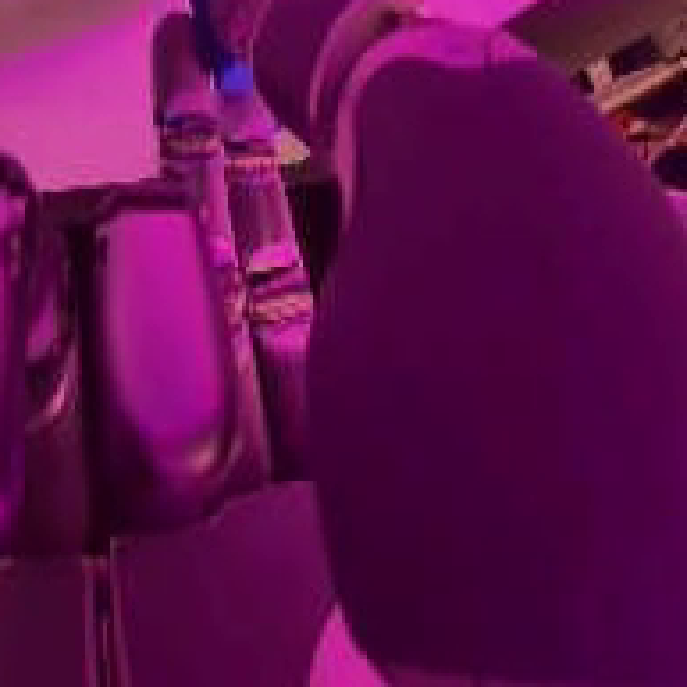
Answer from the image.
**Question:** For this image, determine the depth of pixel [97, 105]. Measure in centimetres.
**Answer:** about 18.7 cm

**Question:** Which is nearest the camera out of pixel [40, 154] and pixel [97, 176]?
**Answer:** pixel [40, 154]

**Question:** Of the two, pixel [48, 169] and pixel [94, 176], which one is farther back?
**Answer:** pixel [94, 176]

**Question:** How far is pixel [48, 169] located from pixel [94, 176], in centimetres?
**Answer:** about 3.6 cm

